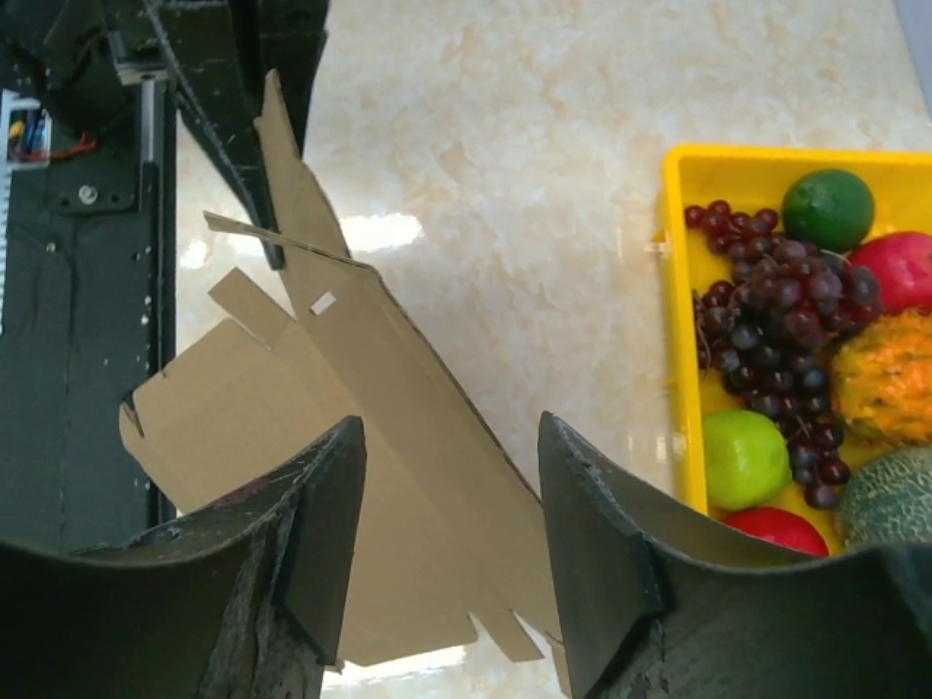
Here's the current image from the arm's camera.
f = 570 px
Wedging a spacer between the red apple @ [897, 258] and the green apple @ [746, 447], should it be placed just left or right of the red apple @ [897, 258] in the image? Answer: left
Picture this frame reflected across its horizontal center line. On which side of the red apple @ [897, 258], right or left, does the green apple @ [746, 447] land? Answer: left
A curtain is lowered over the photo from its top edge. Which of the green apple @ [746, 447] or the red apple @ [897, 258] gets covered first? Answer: the red apple
